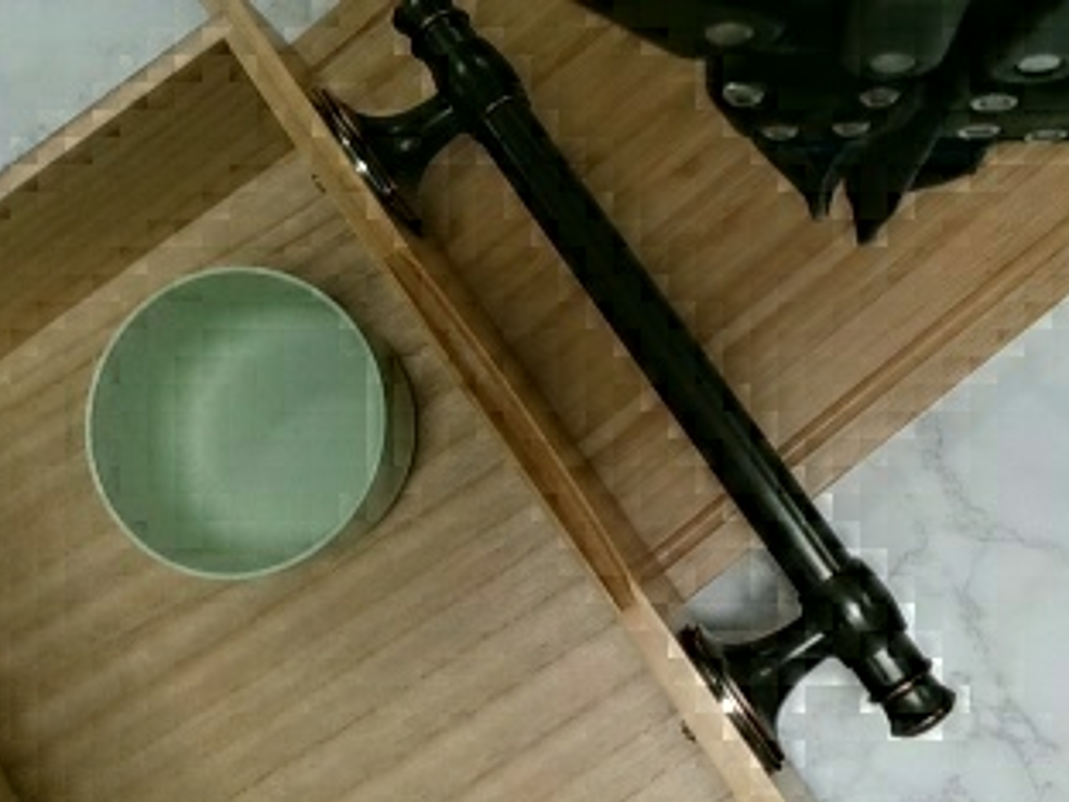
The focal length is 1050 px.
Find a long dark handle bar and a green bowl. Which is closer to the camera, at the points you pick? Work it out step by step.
Long dark handle bar: pixel (656, 351), depth ≈ 36.1 cm
Green bowl: pixel (244, 419), depth ≈ 42.1 cm
Depths: 36.1 < 42.1
Answer: long dark handle bar
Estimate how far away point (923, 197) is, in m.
0.430
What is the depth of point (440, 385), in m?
0.418
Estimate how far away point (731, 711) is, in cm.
31.9
